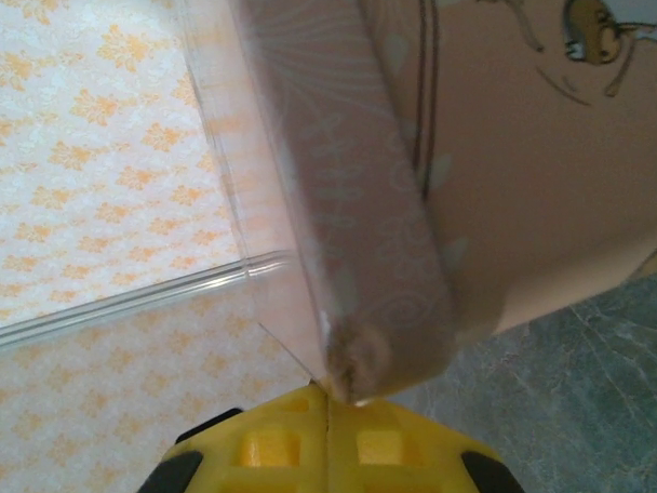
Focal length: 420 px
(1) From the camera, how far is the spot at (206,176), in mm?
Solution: 703 mm
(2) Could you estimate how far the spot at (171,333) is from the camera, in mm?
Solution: 918 mm
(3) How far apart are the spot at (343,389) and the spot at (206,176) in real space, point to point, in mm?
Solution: 683 mm
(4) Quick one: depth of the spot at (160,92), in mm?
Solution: 543 mm
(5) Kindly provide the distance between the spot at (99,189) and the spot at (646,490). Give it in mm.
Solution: 709 mm
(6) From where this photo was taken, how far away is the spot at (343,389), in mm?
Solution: 67 mm
